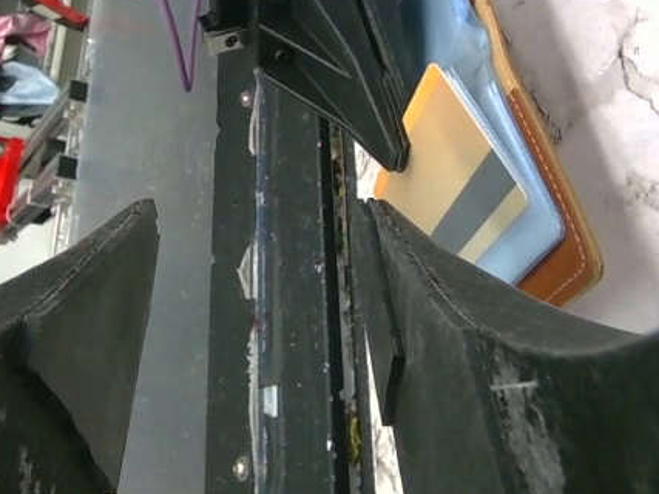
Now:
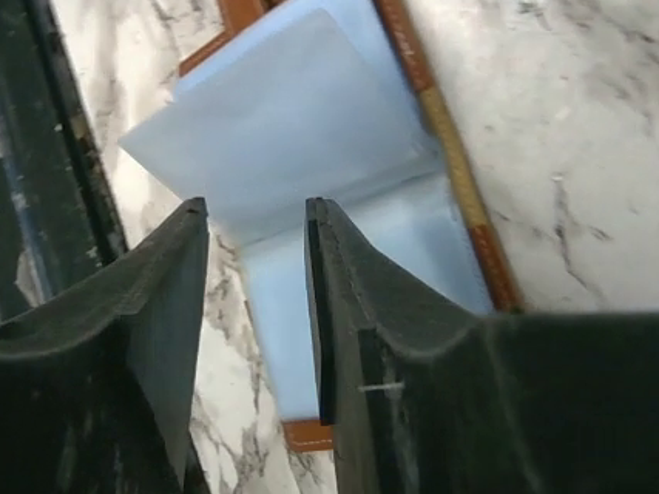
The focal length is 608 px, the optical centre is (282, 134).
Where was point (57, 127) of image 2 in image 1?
[318, 143]
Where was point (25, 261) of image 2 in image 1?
[250, 254]
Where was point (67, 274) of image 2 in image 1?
[286, 279]
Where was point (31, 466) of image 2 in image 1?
on the gripper
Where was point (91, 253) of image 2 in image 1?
[318, 268]
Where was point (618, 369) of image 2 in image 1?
on the gripper
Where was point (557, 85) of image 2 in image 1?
out of view
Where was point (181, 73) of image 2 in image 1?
hidden
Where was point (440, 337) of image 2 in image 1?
on the gripper
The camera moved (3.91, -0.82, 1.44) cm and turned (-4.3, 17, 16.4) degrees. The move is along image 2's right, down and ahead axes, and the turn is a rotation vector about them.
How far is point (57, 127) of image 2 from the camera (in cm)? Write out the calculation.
Same point in image 1: (318, 143)
Lens distortion: small
With the camera's turn undone = (318, 143) rotated by (4.3, -17, -16.4) degrees = (132, 113)
Shift in x = 132 − 57 = 75 px
Pixels from centre = 132 − 282 = -150 px
Depth = (focal length × move right − pixels from centre × move ahead) ÷ shift = (608 × 3.91 − (-150) × 1.44) ÷ 75 = (2377.28 − (-216)) ÷ 75 = 2593.28 ÷ 75 = 34.6 cm
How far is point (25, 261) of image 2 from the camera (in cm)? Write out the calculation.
Same point in image 1: (250, 254)
Lens distortion: small
With the camera's turn undone = (250, 254) rotated by (4.3, -17, -16.4) degrees = (96, 243)
Shift in x = 96 − 25 = 71 px
Pixels from centre = 96 − 282 = -186 px
Depth = (focal length × move right − pixels from centre × move ahead) ÷ shift = (608 × 3.91 − (-186) × 1.44) ÷ 71 = (2377.28 − (-267.84)) ÷ 71 = 2645.12 ÷ 71 = 37.3 cm
